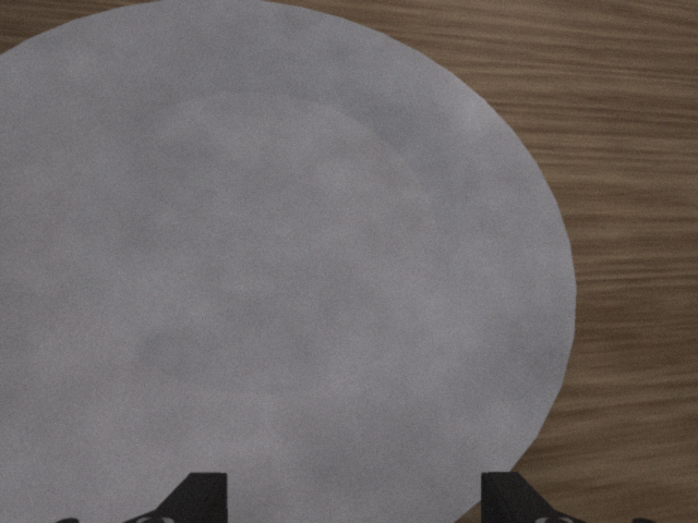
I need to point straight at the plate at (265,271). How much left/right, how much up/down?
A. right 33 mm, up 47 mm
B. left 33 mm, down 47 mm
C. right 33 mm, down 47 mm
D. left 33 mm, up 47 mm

D

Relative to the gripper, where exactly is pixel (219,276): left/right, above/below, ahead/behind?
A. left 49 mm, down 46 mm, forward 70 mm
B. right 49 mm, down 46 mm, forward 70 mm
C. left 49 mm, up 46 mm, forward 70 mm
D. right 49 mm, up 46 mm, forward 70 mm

C

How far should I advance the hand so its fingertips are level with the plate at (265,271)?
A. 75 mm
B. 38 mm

A

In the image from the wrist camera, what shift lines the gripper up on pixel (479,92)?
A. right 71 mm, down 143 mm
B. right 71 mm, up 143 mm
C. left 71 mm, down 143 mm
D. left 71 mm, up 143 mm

B

